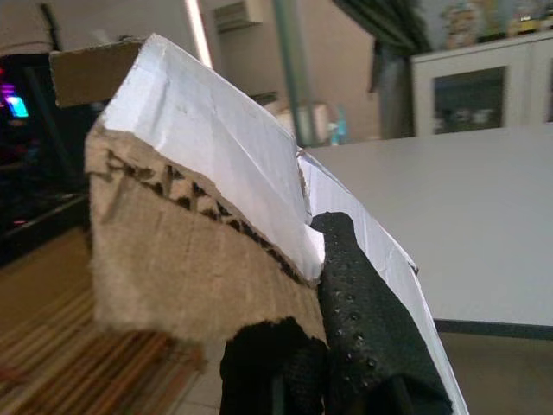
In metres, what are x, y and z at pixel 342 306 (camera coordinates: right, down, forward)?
(0.012, 0.019, 0.069)

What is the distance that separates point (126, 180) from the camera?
62mm

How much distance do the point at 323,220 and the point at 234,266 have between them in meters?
0.03

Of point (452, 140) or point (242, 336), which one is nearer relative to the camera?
point (242, 336)

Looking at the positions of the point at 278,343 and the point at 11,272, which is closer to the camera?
the point at 278,343

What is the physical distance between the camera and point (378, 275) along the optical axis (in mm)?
72

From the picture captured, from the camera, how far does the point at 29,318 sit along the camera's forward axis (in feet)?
3.02

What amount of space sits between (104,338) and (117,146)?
1.12 m

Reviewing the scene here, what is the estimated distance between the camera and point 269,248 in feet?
0.25

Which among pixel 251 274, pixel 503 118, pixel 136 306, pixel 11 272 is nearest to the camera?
pixel 136 306

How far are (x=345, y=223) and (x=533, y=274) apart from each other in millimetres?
379

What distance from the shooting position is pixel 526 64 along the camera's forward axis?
3.730ft

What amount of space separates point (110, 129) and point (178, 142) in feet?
0.05

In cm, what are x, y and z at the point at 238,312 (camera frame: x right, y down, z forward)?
(-0.8, 1.9, 6.4)

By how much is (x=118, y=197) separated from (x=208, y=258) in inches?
0.76

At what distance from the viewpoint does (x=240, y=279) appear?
6.9 centimetres

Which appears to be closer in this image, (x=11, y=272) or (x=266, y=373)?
(x=266, y=373)

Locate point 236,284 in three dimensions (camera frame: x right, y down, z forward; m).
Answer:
(-0.009, 0.015, 0.068)

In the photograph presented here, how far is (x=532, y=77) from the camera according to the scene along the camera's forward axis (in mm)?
1145

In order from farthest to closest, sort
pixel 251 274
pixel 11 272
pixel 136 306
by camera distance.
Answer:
pixel 11 272 > pixel 251 274 > pixel 136 306

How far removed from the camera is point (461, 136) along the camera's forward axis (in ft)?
2.98

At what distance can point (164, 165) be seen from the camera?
0.07m
